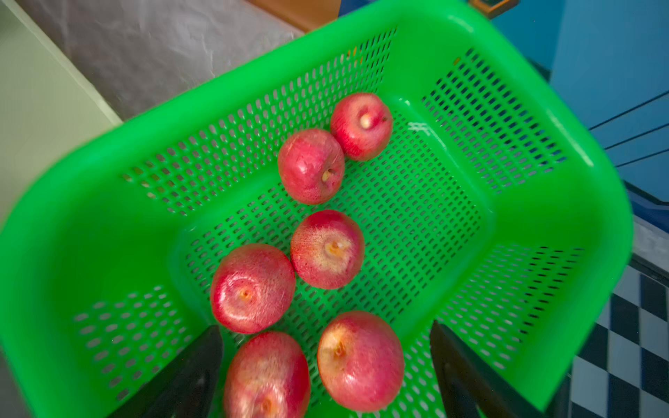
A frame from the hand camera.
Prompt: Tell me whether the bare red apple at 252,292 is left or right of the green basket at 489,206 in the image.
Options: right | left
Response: left

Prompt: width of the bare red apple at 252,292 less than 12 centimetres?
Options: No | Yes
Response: Yes

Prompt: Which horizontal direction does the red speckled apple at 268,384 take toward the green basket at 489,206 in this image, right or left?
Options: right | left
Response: right

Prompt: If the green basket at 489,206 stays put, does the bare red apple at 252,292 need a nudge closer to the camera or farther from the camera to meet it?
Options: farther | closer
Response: farther

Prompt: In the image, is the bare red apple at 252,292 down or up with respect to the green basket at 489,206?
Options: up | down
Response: down

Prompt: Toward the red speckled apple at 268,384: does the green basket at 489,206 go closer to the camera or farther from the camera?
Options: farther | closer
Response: closer

